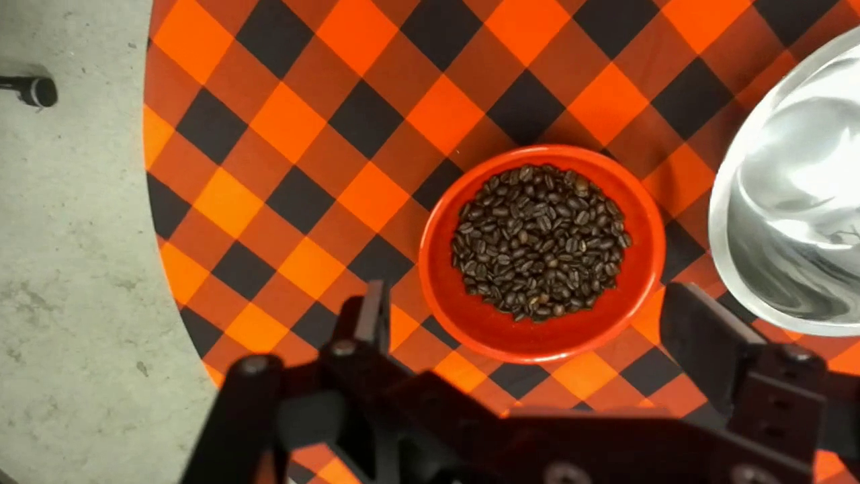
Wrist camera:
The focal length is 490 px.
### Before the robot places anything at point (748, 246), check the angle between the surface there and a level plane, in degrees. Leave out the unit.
52

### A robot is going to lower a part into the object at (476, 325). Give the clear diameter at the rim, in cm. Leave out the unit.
14.8

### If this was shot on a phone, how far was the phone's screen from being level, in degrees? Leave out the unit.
25

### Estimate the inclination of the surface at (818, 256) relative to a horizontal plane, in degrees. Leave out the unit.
40

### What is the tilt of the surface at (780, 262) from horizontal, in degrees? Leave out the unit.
47

